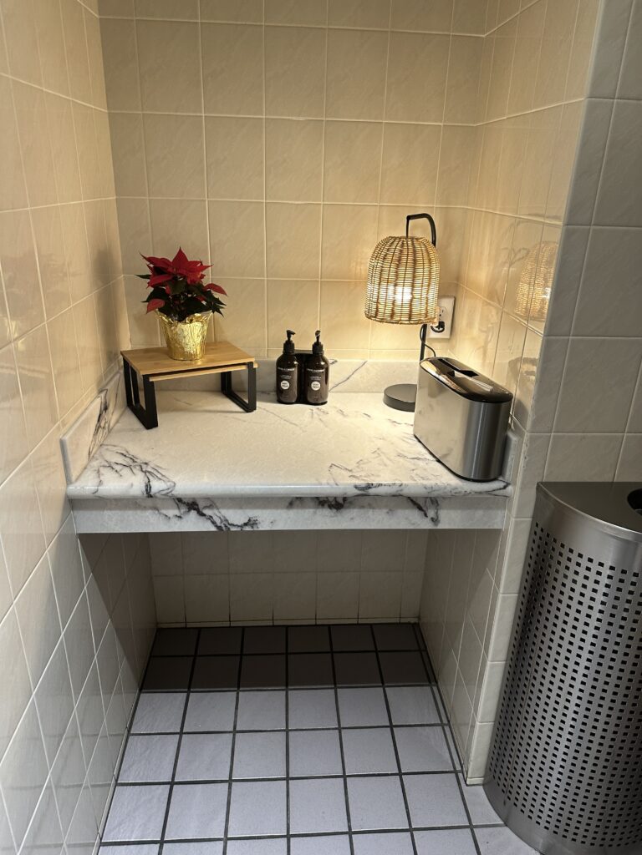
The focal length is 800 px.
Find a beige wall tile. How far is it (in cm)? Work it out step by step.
Location: (36, 384)
Edge pixels: (33, 331), (34, 447)
Size in the image = sqrt((34 - 33)^2 + (447 - 331)^2) = 116 px
Physical size ≈ 20.8 cm
Distance from the camera = focal length * physical size / size in the image = 800 * 20.8 / 116 = 143.4 cm
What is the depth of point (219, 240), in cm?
192.8
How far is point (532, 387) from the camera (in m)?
1.518
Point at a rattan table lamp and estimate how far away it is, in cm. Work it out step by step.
Location: (405, 292)
Edge pixels: (399, 408), (410, 214)
Size in the image = sqrt((410 - 399)^2 + (408 - 214)^2) = 194 px
Physical size ≈ 45.1 cm
Distance from the camera = focal length * physical size / size in the image = 800 * 45.1 / 194 = 186.0 cm
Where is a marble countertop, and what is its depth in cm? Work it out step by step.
Location: (270, 452)
Edge pixels: (95, 452), (509, 489)
Size in the image = sqrt((509 - 95)^2 + (489 - 452)^2) = 416 px
Physical size ≈ 89.2 cm
Distance from the camera = focal length * physical size / size in the image = 800 * 89.2 / 416 = 171.5 cm
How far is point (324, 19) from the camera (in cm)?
177.6
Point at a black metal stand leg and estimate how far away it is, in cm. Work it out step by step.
Location: (135, 397)
Edge pixels: (125, 359), (152, 427)
Size in the image = sqrt((152 - 125)^2 + (427 - 359)^2) = 73 px
Physical size ≈ 17.1 cm
Distance from the camera = focal length * physical size / size in the image = 800 * 17.1 / 73 = 187.4 cm
